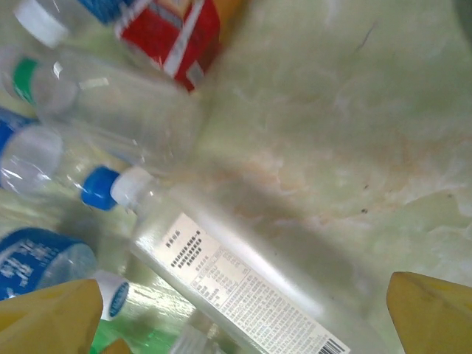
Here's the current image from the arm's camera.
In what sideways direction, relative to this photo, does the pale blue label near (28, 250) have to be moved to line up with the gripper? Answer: right
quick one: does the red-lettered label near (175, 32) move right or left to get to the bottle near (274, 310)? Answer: right
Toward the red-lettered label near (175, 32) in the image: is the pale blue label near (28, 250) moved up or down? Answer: up
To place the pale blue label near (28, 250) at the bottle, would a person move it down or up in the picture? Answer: down
